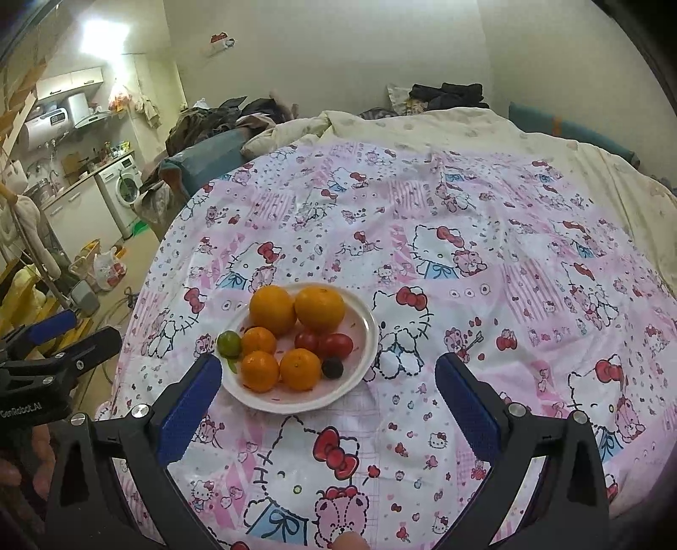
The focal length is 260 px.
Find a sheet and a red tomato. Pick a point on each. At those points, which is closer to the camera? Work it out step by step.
Sheet: at (487, 258), depth ≈ 33.6 cm
Red tomato: at (337, 344), depth ≈ 28.5 cm
Compare the depths: 28.5 < 33.6
Closer: red tomato
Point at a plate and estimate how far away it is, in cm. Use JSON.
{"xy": [358, 323], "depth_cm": 31.8}
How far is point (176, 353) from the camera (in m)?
0.30
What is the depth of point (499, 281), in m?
0.30
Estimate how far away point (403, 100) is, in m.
1.25
